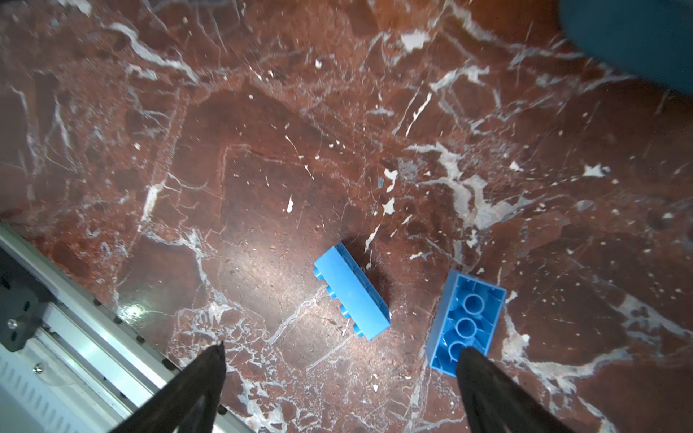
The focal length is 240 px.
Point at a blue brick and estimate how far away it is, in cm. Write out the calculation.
Pixel: (350, 287)
Edges: (340, 301), (369, 281)
Apparent size = √((369 - 340)² + (301 - 281)²) = 35 px
True size ≈ 2.4 cm
Distance from the camera = focal length · true size / apparent size = 240 · 2.4 / 35 = 16.5 cm
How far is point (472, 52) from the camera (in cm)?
18.4
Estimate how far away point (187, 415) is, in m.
0.072
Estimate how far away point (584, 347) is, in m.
0.172
